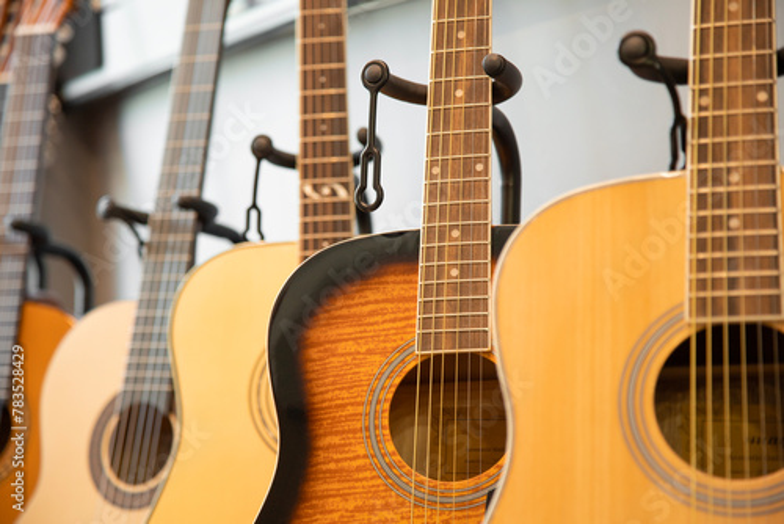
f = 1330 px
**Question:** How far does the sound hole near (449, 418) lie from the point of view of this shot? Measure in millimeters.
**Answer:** 1048 millimeters

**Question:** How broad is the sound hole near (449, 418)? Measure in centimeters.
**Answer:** 10 centimeters

